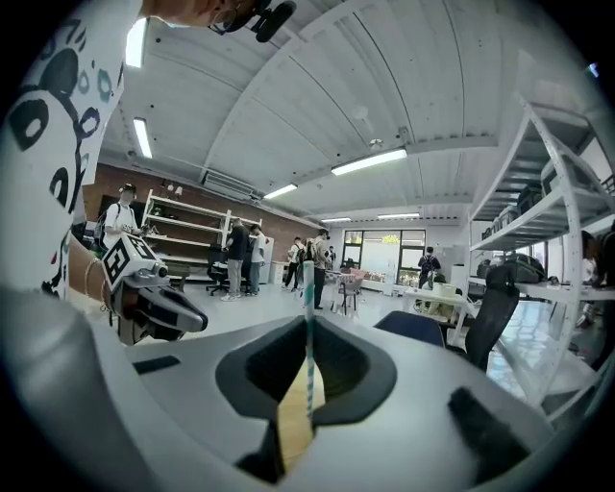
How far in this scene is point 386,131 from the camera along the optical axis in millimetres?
1650

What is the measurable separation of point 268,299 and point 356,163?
10.996ft

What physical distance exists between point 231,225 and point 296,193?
7.204 feet

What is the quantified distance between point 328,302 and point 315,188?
3.12 m

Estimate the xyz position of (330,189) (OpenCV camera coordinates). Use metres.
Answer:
(0.580, -1.562, 3.908)

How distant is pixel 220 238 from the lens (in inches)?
153.24

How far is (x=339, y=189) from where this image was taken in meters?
3.81

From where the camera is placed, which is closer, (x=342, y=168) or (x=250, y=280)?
(x=342, y=168)

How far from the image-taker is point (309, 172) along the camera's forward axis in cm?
316.9

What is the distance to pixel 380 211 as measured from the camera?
4.55m

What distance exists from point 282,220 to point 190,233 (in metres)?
3.22

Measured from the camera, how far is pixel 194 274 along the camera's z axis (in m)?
3.38

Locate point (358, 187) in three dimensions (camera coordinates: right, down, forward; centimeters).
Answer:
(129.3, -150.5, 354.7)

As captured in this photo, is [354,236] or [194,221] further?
[354,236]

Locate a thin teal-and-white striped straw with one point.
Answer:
(307, 289)

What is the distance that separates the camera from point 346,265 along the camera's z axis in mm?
5768

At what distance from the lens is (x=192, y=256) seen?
133.50 inches

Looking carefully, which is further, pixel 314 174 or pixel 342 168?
pixel 314 174
